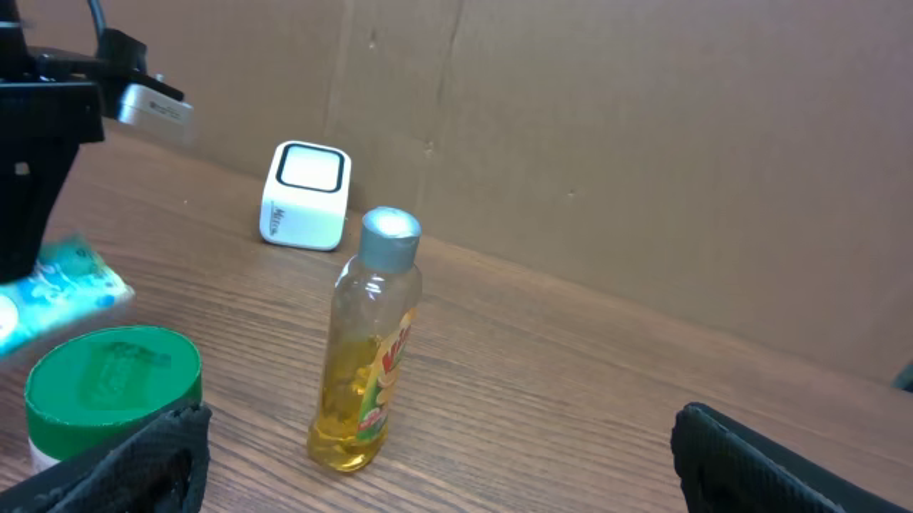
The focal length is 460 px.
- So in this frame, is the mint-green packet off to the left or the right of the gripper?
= left
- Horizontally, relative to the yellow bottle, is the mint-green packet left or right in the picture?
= left
